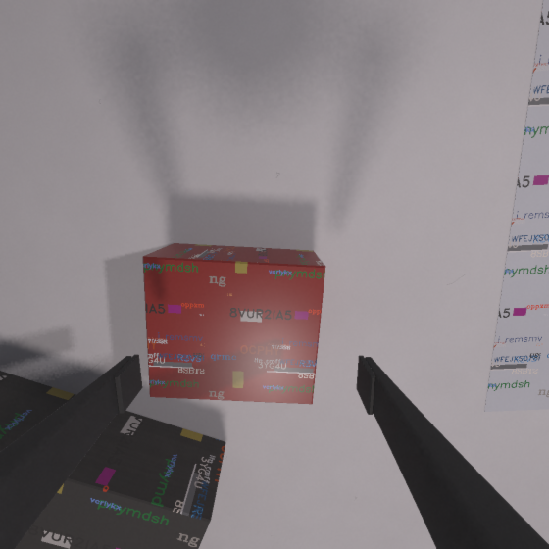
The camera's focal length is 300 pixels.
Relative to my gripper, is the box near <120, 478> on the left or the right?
left
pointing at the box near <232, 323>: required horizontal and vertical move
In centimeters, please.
1.1 cm left, 0.5 cm up
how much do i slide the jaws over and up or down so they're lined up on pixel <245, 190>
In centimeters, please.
0.8 cm left, 7.1 cm up
